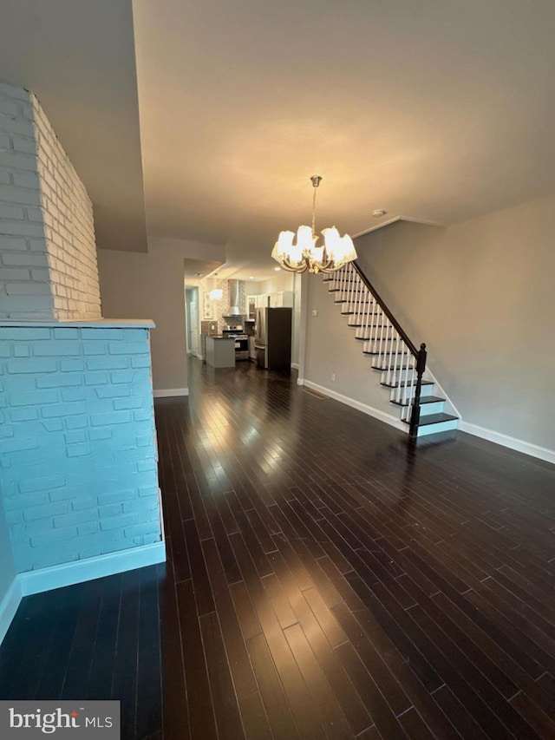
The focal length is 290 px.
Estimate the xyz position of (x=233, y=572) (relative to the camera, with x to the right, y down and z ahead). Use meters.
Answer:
(-0.26, 1.19, 1.74)

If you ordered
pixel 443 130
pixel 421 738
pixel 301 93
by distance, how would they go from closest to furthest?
pixel 421 738 → pixel 301 93 → pixel 443 130

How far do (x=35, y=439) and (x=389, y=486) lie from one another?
265 cm

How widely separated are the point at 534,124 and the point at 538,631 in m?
2.97

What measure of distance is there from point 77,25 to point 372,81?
1410 millimetres

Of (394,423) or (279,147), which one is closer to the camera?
(279,147)

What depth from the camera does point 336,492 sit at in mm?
2588

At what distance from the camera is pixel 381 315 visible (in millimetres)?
4691

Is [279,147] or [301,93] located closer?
[301,93]

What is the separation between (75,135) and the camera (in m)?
1.84

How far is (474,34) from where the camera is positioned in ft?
4.42

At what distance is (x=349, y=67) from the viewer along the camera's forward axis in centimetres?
154

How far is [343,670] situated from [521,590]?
1182mm

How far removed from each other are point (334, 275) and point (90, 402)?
15.7 feet

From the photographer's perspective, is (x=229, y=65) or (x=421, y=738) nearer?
(x=421, y=738)

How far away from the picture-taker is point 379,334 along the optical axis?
4.73m

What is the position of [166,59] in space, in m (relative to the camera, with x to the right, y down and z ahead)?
(-0.57, -1.58, 1.50)

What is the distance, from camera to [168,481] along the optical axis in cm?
269

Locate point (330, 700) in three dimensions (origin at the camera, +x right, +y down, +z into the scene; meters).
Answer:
(0.21, 1.30, 1.16)

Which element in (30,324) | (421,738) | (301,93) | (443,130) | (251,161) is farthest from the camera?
(251,161)

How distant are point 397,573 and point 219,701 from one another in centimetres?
113

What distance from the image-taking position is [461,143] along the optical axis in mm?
2160

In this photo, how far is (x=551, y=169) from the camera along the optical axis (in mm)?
2504
